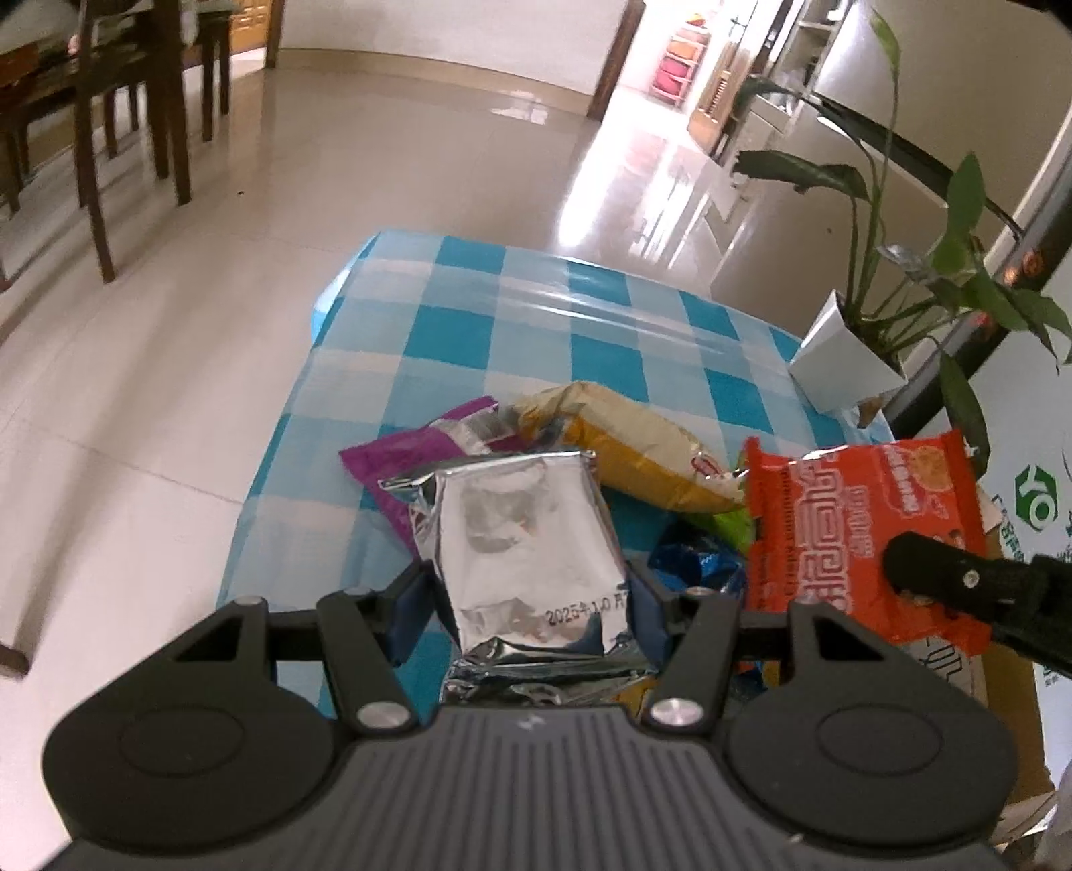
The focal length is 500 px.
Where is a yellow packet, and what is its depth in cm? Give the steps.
Location: (630, 443)
Edges: (537, 393), (737, 511)
Apparent span = sqrt((737 - 537)^2 + (511 - 393)^2) = 232 px
Real span: about 11.6 cm
Depth = focal length * real span / apparent span = 500 * 11.6 / 232 = 25.0 cm
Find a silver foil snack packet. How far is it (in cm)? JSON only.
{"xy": [523, 543], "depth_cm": 12.7}
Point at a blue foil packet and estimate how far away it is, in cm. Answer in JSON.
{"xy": [697, 563], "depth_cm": 23.4}
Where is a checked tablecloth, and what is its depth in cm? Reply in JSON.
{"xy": [537, 336], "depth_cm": 34.3}
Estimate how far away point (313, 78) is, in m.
1.67
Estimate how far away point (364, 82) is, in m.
1.69
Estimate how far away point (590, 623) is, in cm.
11.6
